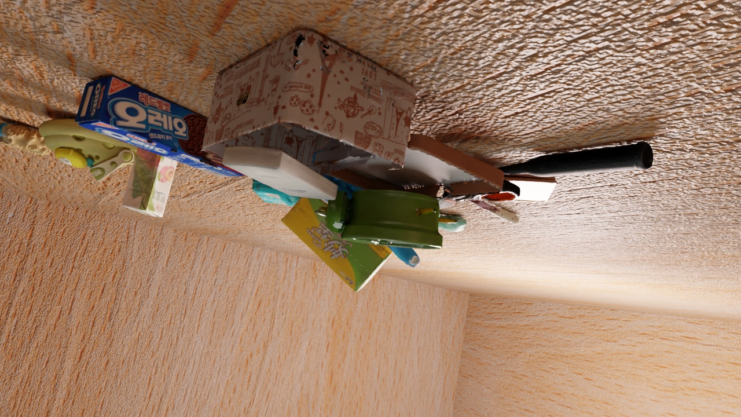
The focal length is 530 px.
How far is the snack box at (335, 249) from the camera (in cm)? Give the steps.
Opposite edges: (296, 203), (376, 273)
Actual size ≈ 17.4 cm
Size in pixels = √((376 - 296)² + (273 - 203)²) = 106 px
Depth = focal length × actual size / size in pixels = 530 × 17.4 / 106 = 87.0 cm
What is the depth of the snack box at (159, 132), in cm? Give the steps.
Opposite edges: (76, 114), (242, 175)
Actual size ≈ 22.0 cm
Size in pixels = √((242 - 76)² + (175 - 114)²) = 177 px
Depth = focal length × actual size / size in pixels = 530 × 22.0 / 177 = 65.9 cm
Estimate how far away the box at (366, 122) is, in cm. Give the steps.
Opposite edges: (219, 74), (497, 192)
Actual size ≈ 30.0 cm
Size in pixels = √((497 - 219)² + (192 - 74)²) = 302 px
Depth = focal length × actual size / size in pixels = 530 × 30.0 / 302 = 52.6 cm
